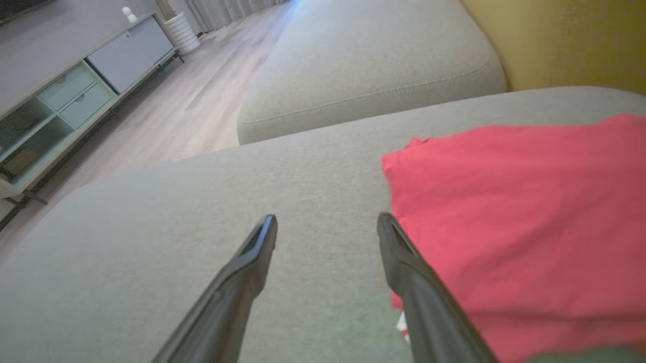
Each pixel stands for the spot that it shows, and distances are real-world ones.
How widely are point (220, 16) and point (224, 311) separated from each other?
413.7 cm

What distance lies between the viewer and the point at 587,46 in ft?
1.00

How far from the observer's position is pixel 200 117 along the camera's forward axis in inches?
59.44

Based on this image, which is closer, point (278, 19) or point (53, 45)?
point (53, 45)

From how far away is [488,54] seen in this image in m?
0.42

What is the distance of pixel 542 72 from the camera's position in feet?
1.19

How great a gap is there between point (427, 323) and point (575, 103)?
352 millimetres

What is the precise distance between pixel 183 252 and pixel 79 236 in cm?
25.4

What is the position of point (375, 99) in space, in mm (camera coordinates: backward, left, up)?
(-446, -93, 184)

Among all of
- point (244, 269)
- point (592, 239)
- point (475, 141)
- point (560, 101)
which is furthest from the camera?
point (560, 101)

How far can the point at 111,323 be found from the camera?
245 millimetres

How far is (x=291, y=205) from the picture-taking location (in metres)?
0.27

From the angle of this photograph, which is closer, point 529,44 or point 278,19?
point 529,44

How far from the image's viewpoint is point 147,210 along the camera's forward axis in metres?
0.35

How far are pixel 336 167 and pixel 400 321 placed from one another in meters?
0.17

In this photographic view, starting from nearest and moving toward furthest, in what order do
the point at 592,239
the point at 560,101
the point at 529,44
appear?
the point at 592,239, the point at 560,101, the point at 529,44

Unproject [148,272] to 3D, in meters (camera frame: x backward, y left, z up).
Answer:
(-0.270, 0.193, -0.079)

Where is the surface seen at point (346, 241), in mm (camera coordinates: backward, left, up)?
(-218, -20, -36)

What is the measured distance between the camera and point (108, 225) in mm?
363

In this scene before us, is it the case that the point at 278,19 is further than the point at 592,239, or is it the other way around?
the point at 278,19

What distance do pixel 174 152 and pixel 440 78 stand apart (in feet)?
4.47

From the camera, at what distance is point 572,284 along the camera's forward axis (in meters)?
0.12

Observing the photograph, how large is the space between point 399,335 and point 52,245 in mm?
553
